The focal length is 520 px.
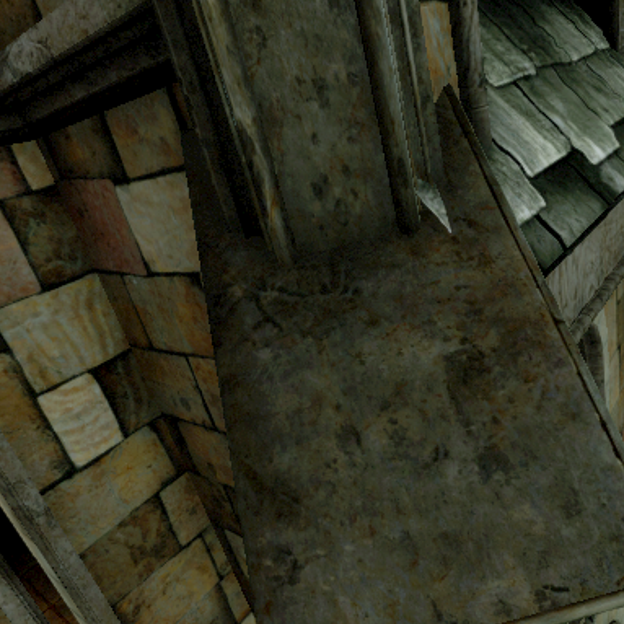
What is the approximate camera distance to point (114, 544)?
3.00 metres

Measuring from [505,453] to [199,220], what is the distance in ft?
3.63

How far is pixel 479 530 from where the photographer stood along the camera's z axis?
1.08 meters

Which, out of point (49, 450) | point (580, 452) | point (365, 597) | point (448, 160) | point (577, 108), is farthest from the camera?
point (49, 450)

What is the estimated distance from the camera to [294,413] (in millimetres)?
1287

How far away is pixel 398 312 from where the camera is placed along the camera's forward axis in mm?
1377

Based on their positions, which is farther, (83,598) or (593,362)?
(593,362)

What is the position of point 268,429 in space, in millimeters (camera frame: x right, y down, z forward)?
(-106, 293, 1278)

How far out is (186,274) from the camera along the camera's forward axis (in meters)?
2.33

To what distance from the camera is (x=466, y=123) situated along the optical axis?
1676 millimetres

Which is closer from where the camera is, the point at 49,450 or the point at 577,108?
the point at 577,108

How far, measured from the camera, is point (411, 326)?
4.43 ft

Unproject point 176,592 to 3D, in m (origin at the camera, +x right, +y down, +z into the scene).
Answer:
(-0.87, 1.82, 3.30)

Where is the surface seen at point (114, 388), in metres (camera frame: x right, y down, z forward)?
(-1.09, 0.44, 2.98)

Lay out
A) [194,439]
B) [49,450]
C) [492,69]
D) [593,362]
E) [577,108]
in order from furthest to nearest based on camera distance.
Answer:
[593,362], [194,439], [49,450], [577,108], [492,69]

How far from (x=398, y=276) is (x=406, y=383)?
0.32 m

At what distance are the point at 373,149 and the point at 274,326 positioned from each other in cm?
55

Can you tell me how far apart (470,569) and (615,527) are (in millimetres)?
328

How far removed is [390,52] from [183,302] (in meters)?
1.47

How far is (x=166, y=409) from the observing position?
10.2ft

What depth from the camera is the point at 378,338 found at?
1349 mm

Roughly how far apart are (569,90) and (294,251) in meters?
1.91

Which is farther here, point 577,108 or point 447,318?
point 577,108
